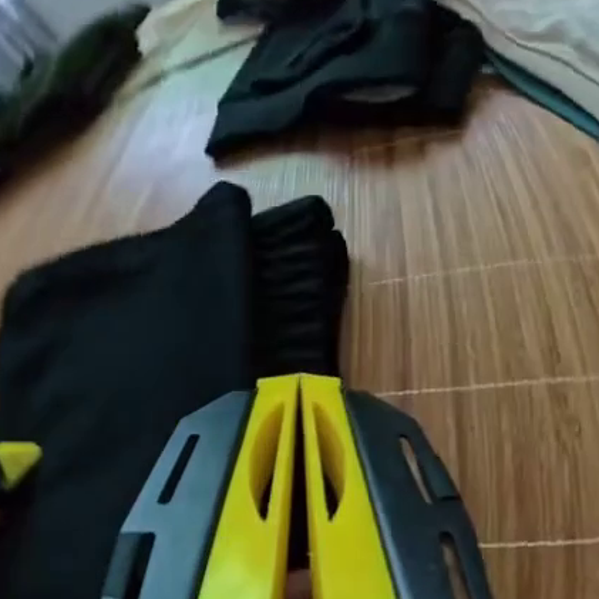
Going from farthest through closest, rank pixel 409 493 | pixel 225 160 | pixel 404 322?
1. pixel 225 160
2. pixel 404 322
3. pixel 409 493

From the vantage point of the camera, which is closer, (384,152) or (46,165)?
(384,152)

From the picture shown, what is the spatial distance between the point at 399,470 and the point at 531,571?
0.287ft

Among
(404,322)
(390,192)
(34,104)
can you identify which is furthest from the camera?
(34,104)

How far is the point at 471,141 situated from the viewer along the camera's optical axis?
0.243 m

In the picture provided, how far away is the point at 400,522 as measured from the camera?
66mm

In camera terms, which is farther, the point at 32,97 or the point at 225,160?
the point at 32,97

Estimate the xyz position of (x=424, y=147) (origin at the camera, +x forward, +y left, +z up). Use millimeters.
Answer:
(254, -82, 104)

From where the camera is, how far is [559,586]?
0.315 feet

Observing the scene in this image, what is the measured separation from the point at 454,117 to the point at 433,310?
0.165m

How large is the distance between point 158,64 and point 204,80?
0.233 m

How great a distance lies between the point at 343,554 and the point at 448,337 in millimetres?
130

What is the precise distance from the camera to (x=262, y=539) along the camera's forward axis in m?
0.064

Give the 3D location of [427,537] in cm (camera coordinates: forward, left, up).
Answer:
(6.3, -2.5, -4.3)

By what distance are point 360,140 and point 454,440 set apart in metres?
0.222

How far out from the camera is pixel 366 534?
64 millimetres

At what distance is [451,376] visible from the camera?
6.36 inches

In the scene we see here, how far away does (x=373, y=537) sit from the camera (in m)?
0.064

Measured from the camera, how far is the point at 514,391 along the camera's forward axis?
0.146m

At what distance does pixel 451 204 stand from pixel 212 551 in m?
0.212

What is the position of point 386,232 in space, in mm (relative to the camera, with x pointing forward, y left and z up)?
(224, -48, 39)

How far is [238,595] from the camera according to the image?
0.053 meters

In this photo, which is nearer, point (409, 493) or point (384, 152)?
point (409, 493)
